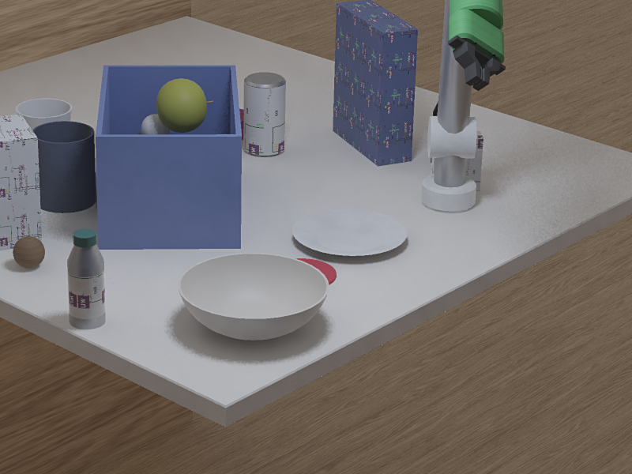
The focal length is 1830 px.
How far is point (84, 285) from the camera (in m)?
2.319
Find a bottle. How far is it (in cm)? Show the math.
Pixel: (86, 281)
Edge pixels: (84, 228), (87, 328)
Span in pixels = √((87 - 84)² + (328 - 228)²) = 100 px
True span ≈ 13.1 cm
Depth = focal length · true span / span in pixels = 1830 · 13.1 / 100 = 239.7 cm
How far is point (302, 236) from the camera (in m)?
2.594
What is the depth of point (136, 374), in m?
2.271
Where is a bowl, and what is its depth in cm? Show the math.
Pixel: (253, 294)
Edge pixels: (181, 296), (325, 296)
Span in pixels = 325 - 181 = 144 px
True span ≈ 18.6 cm
Depth = focal length · true span / span in pixels = 1830 · 18.6 / 144 = 236.4 cm
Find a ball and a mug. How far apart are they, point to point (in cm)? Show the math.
Ball: pixel (28, 252), depth ≈ 248.1 cm
Mug: pixel (66, 166), depth ≈ 265.1 cm
Offset in the image plane ≈ 12.7 cm
Depth offset = 265.1 - 248.1 = 17.0 cm
Distance = √(offset in the image plane² + depth offset²) = √(12.7² + 17.0²) = 21.2 cm
